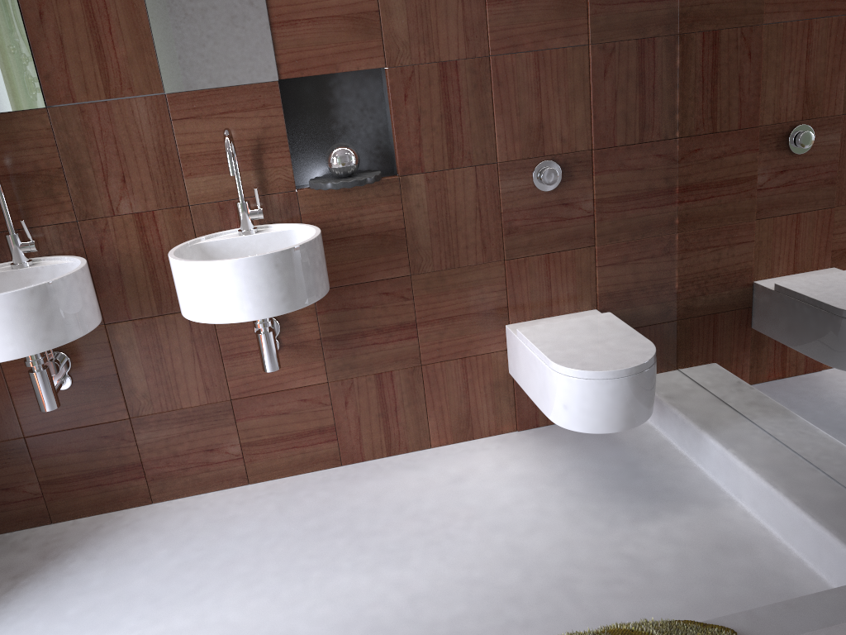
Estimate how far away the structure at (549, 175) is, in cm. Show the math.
Edge pixels: (547, 160), (547, 191)
Real size: about 10.0 cm
Size in pixels = 191 - 160 = 31 px
Focal length: about 730 px
Distance = focal length * real size / size in pixels = 730 * 10.0 / 31 = 235.5 cm
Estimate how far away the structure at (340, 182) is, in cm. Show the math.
Edge pixels: (309, 183), (380, 178)
Real size: about 21.8 cm
Size in pixels = sqrt((380 - 309)^2 + (183 - 178)^2) = 71 px
Distance = focal length * real size / size in pixels = 730 * 21.8 / 71 = 224.1 cm
